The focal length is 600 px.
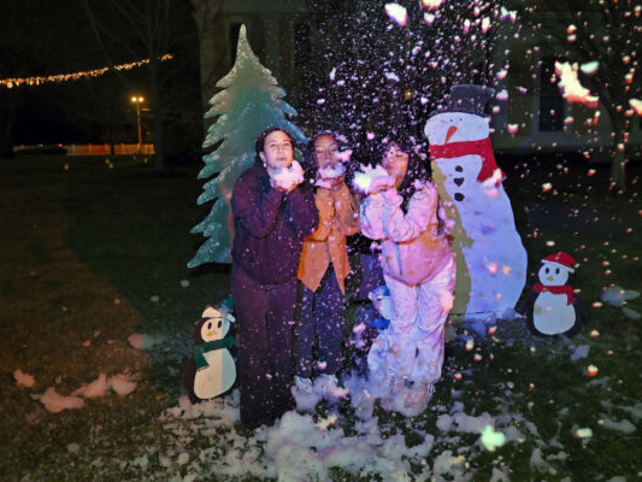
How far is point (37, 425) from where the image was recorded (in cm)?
379

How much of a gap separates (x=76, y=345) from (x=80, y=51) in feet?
89.0

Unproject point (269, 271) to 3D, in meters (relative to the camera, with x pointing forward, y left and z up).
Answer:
(3.36, 0.29, -0.17)

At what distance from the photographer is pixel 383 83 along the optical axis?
5999mm

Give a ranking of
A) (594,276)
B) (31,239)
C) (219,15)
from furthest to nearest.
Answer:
(219,15)
(31,239)
(594,276)

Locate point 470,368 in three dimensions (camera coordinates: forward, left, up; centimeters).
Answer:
(438, -110, -94)

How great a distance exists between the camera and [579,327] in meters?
4.89

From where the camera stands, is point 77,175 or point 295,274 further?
point 77,175

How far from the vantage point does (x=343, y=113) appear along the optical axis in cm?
637

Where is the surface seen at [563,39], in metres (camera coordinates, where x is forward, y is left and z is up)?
(12.68, -5.18, 4.32)

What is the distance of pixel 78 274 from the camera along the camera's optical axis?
7640 mm

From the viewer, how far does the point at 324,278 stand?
399cm

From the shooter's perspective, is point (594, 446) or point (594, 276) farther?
point (594, 276)

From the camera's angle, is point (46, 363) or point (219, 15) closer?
point (46, 363)

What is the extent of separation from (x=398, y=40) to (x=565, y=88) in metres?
14.6

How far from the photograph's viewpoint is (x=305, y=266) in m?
3.95

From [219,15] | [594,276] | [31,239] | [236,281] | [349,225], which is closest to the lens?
[236,281]

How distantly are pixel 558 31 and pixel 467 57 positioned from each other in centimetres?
793

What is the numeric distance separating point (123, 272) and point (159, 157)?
1588 centimetres

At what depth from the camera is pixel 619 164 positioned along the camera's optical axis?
1391 cm

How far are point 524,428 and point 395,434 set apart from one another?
2.61ft

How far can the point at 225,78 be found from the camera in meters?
5.58

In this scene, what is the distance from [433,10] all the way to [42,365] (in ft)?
16.0
